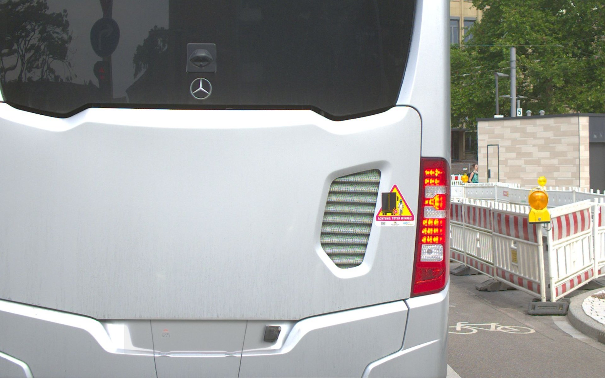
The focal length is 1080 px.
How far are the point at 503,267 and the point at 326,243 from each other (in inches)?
345

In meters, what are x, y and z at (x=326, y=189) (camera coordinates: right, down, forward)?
(0.13, 0.02, 5.46)

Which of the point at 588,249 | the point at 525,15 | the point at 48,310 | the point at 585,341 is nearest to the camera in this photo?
the point at 48,310

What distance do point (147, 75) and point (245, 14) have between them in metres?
0.55

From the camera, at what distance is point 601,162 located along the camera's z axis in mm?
28969

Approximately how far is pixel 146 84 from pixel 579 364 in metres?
4.83

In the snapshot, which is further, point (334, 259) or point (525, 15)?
point (525, 15)

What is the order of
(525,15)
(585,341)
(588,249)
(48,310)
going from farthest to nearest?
1. (525,15)
2. (588,249)
3. (585,341)
4. (48,310)

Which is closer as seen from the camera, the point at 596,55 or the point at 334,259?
the point at 334,259

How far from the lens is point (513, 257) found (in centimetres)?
1296

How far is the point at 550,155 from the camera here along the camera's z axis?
29.6 m

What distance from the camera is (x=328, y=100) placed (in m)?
5.22

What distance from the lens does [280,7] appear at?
5202mm

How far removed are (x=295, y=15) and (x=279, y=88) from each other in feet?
1.17

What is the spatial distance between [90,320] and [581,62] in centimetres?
7094

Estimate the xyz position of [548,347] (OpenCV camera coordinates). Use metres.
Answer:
(2.16, 1.40, 9.39)

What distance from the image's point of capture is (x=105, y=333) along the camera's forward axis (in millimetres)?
5193

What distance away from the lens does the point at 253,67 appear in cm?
514

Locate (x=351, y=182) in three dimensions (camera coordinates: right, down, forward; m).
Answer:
(0.25, -0.01, 5.18)

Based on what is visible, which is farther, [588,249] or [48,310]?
[588,249]

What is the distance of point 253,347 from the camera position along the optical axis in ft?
17.0

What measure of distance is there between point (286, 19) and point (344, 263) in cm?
121

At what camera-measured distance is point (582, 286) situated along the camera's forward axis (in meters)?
12.2
